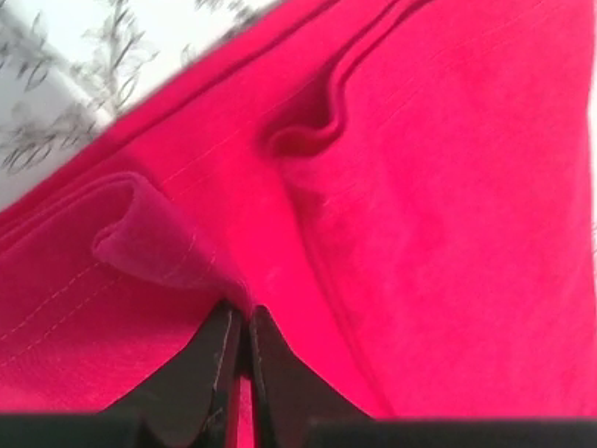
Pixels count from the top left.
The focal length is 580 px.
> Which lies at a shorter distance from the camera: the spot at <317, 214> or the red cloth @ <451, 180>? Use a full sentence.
Of the spot at <317, 214> and the red cloth @ <451, 180>, nearest the camera position is the spot at <317, 214>.
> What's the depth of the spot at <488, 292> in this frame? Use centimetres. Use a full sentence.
In camera coordinates, the spot at <488, 292> has a depth of 25.4 centimetres.
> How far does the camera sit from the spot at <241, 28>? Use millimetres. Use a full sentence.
The depth of the spot at <241, 28> is 146 millimetres.
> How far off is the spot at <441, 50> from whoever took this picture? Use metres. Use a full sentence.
From the viewpoint of this photo, the spot at <441, 50> is 0.181 metres away.
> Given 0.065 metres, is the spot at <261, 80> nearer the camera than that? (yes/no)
no
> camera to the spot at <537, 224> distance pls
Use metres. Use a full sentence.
The z-distance from the camera to the spot at <537, 224> is 0.248 metres.
